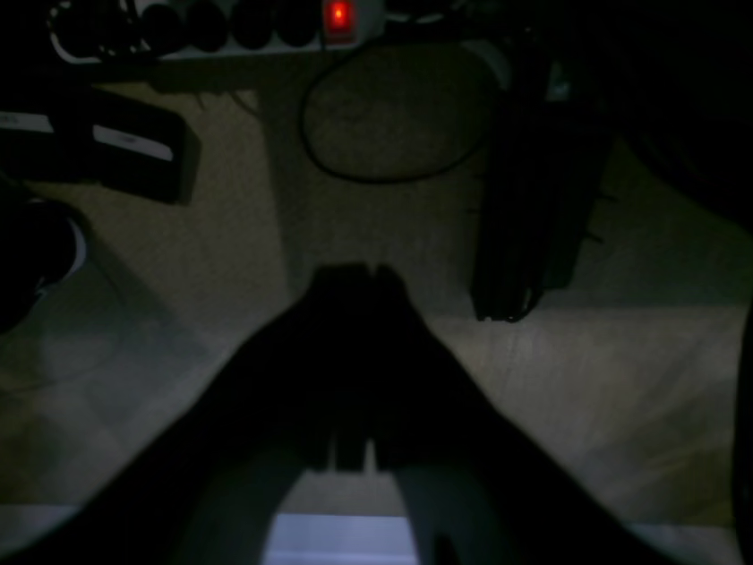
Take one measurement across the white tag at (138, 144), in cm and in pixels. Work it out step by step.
Real span ≈ 10.4 cm
Edges: (93, 131), (173, 154)
Span in pixels = sqrt((173 - 93)^2 + (154 - 131)^2) = 83 px
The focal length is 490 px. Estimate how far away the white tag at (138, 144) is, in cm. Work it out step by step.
Distance = focal length * real span / span in pixels = 490 * 10.4 / 83 = 61.4 cm
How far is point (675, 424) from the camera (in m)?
0.891
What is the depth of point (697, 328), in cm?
75.5
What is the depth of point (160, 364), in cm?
90.1
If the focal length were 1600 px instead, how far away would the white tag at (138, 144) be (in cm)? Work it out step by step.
Distance = focal length * real span / span in pixels = 1600 * 10.4 / 83 = 200.5 cm
